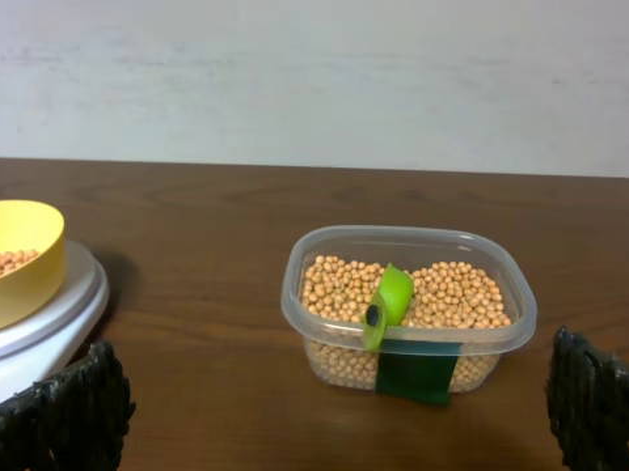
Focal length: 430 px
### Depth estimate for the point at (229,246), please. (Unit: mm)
442 mm

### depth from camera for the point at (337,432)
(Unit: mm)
266 mm

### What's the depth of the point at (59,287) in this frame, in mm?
315 mm

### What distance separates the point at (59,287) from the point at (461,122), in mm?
509 mm

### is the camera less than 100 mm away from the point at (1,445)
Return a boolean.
true

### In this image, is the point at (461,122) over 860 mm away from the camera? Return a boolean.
false

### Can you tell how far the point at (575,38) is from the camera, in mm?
519 mm

